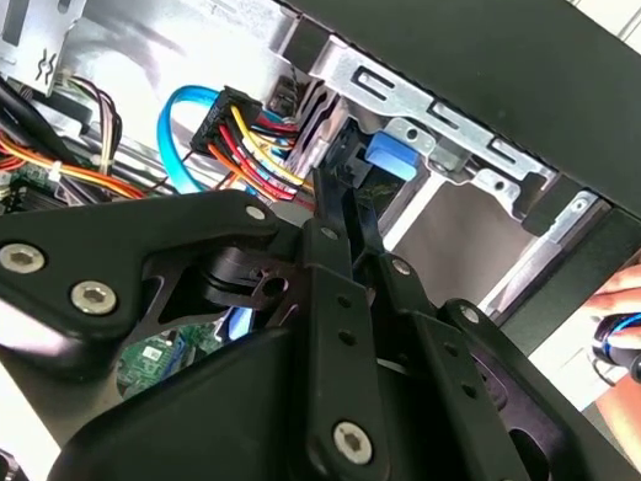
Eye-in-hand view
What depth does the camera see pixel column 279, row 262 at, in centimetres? Somewhere near 11.6 cm.
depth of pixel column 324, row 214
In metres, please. Roughly 0.137 m.
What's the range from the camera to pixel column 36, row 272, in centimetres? Pixel column 36, row 272 sits about 6.8 cm away.
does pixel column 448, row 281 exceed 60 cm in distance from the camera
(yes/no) no
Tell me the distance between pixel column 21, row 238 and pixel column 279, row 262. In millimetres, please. I'd say 57 mm.
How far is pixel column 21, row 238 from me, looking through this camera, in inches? Its depth is about 2.8 in.
